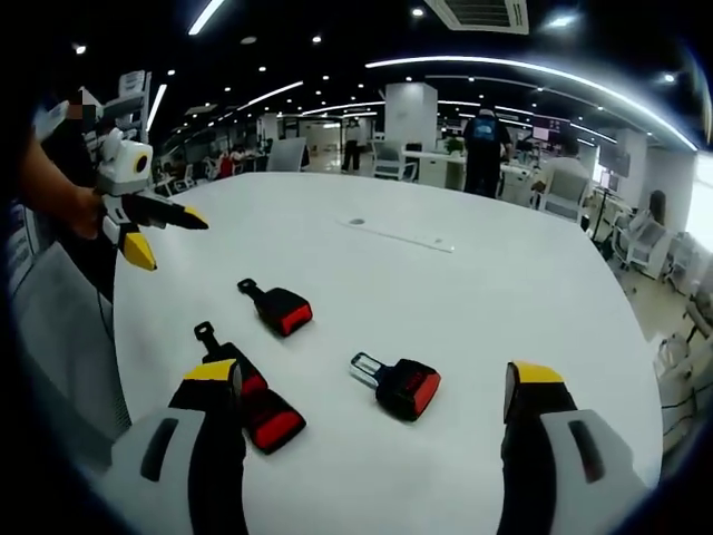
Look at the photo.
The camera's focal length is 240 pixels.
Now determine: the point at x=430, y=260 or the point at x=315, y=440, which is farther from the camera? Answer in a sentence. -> That would be the point at x=430, y=260.
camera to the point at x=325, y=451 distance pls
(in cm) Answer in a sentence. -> The camera is 15cm from the point at x=325, y=451.
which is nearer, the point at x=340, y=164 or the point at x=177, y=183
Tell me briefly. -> Closer: the point at x=177, y=183
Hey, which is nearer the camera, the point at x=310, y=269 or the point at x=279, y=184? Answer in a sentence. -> The point at x=310, y=269 is closest.
